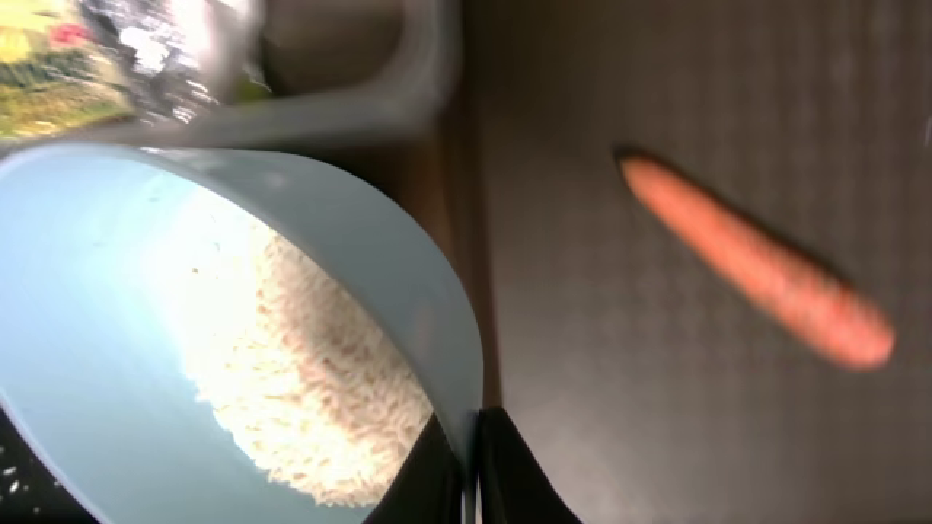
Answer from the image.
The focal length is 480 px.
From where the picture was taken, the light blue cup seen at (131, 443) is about 12.3 cm away.
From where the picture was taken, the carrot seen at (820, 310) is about 22.0 cm away.
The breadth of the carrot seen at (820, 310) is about 2.7 cm.
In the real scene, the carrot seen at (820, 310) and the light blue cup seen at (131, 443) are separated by 27.2 cm, point to point.
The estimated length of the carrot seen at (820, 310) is 15.3 cm.
